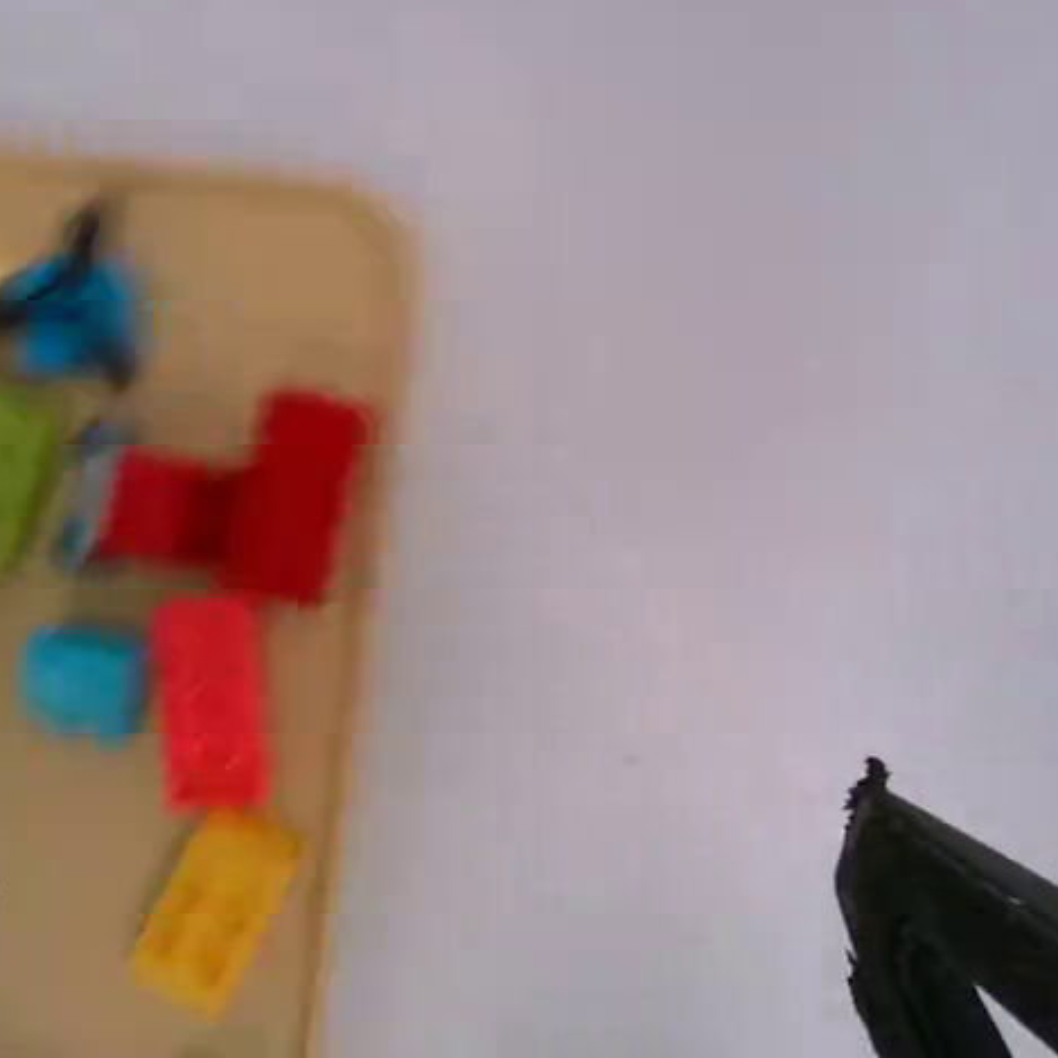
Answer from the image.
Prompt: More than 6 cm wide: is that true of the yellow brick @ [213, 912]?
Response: no

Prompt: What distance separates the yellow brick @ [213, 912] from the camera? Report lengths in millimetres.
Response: Close to 262 mm.

